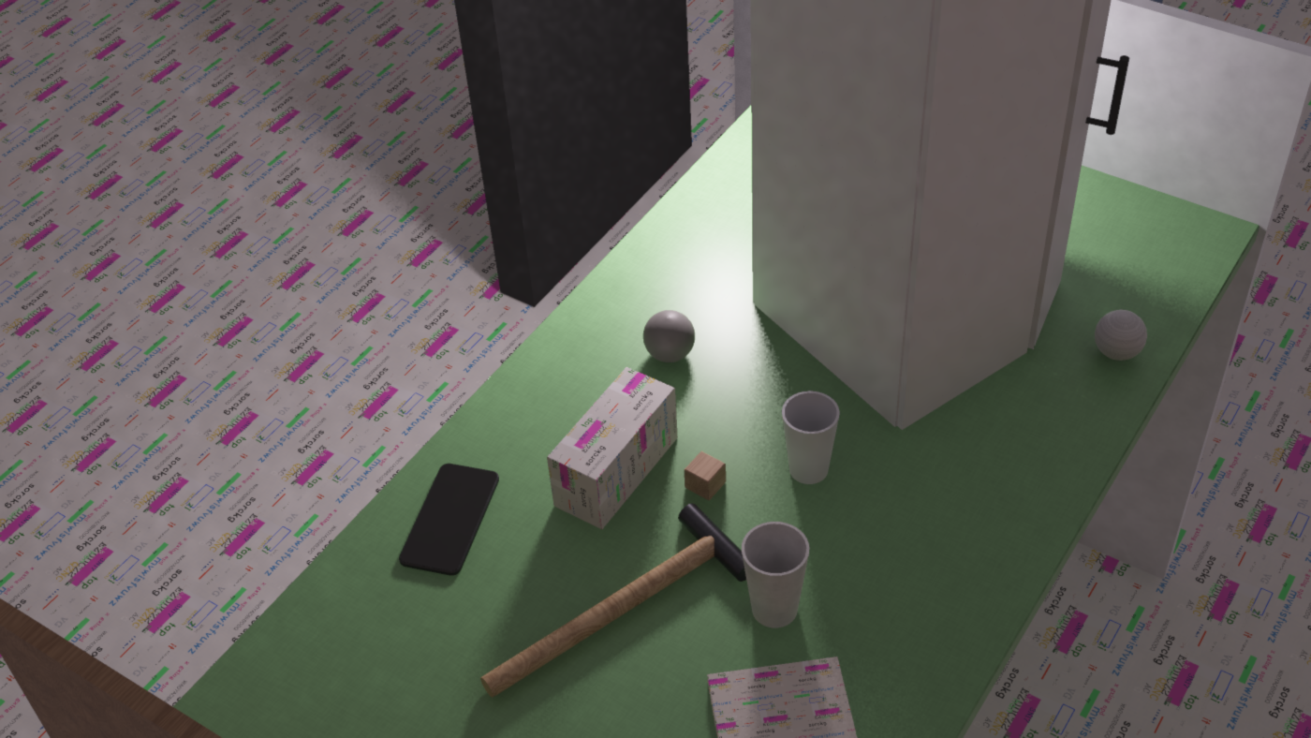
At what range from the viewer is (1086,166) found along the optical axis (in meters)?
2.322

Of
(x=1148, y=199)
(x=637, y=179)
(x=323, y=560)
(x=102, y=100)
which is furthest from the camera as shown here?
(x=102, y=100)

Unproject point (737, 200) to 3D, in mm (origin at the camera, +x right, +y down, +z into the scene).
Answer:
(115, -236, 2307)

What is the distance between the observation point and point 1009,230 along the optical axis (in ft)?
6.164

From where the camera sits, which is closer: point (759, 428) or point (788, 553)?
point (788, 553)

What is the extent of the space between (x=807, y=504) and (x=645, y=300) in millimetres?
403

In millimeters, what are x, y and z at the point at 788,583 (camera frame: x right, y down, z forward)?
(141, 228, 1739)

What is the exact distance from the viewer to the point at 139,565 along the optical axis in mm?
2916

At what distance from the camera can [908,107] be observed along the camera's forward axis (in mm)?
1673

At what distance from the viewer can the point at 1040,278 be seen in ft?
6.537

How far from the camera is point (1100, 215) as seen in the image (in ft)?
7.381

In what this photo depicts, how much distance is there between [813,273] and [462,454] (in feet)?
1.579

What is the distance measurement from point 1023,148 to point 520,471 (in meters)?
0.698

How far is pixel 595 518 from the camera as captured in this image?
190.5cm

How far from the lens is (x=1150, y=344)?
6.819 feet

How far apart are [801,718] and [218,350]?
6.293ft

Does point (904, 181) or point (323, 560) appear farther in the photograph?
point (323, 560)
